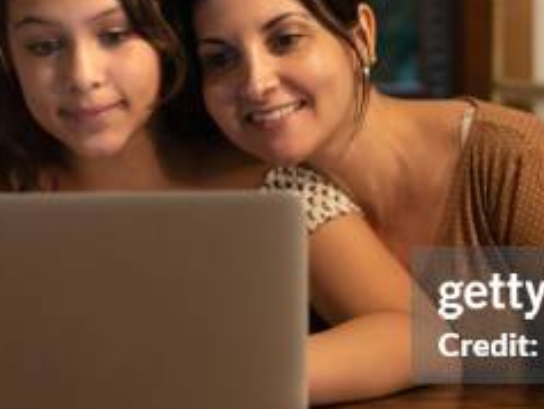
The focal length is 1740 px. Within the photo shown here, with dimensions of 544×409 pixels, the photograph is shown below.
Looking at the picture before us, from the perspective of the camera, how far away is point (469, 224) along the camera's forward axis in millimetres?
1897

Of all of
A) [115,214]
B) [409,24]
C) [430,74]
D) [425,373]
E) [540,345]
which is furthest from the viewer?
[409,24]

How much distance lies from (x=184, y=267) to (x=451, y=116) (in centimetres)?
86

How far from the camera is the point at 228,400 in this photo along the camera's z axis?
116 cm

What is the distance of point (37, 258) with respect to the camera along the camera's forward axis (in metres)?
1.13

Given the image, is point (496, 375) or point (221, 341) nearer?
point (221, 341)

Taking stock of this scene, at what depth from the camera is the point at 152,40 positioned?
1.62m

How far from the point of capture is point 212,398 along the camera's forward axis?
116 cm

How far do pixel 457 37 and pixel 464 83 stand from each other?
3.7 inches

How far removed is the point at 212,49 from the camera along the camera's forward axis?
1.66 meters

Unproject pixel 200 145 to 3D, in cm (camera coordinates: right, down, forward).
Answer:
(-7, -6, 173)

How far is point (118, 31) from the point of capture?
63.4 inches

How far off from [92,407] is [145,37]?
1.76ft

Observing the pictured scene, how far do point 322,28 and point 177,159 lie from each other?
0.19 meters

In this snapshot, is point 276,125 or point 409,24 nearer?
point 276,125

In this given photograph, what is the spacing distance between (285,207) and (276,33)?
56 centimetres

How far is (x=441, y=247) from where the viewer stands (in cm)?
190

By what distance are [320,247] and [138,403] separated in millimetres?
464

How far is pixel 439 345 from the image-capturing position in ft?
5.02

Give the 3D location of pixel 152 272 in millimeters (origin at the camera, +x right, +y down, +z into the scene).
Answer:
(-77, 44, 1127)

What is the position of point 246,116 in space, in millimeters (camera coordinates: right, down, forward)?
(-24, -83, 1628)

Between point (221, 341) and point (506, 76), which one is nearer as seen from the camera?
point (221, 341)

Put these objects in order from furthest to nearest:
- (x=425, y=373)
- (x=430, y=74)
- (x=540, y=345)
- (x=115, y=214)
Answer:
(x=430, y=74), (x=540, y=345), (x=425, y=373), (x=115, y=214)
